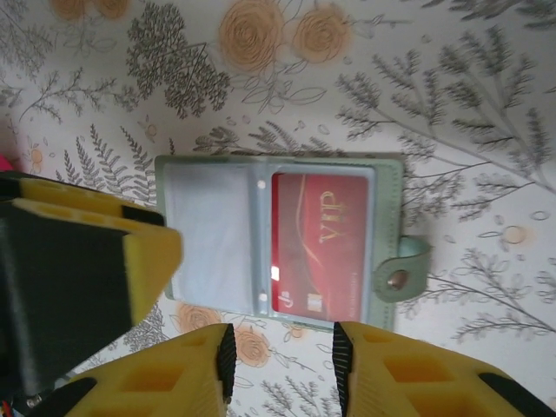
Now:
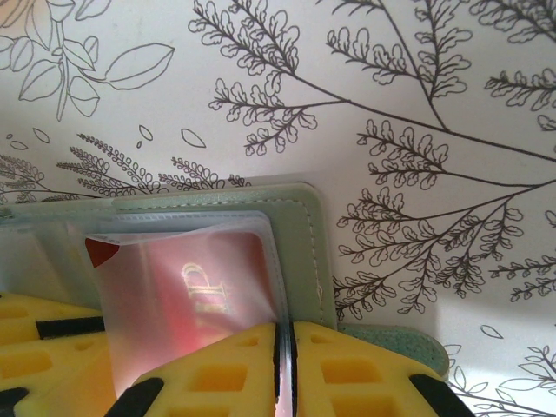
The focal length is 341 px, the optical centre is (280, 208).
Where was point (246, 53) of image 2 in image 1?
[356, 97]
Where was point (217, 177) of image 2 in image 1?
[330, 149]
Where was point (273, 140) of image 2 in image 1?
[360, 134]
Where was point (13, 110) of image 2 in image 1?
[236, 106]
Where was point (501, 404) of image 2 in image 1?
[452, 284]
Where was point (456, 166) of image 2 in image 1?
[438, 154]
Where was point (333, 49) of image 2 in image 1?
[393, 101]
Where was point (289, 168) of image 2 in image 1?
[365, 148]
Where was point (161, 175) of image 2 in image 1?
[302, 145]
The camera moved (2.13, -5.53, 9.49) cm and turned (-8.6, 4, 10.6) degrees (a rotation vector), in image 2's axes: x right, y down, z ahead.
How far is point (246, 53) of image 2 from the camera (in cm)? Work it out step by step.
Match in image 1: (356, 97)
Lens distortion: small
Without the rotation = (356, 97) rotated by (8.6, -4, -10.6) degrees = (308, 28)
Disparity in x = 308 - 246 = 62 px
Pixels from centre = 308 - 280 = 28 px
Depth = (focal length * move right - pixels from centre * move ahead) / disparity = (341 * 2.13 - 28 * 9.49) / 62 = (726.33 - 265.72) / 62 = 460.61 / 62 = 7.4 cm
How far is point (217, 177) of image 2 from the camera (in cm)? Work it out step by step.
Match in image 1: (330, 149)
Lens distortion: small
Without the rotation = (330, 149) rotated by (8.6, -4, -10.6) degrees = (291, 89)
Disparity in y = 89 - 177 = -88 px
Pixels from centre = 89 - 208 = -119 px
Depth = (focal length * move down - pixels from centre * move ahead) / disparity = (341 * (-5.53) - (-119) * 9.49) / (-88) = (-1885.73 - (-1129.31)) / (-88) = -756.42 / (-88) = 8.6 cm
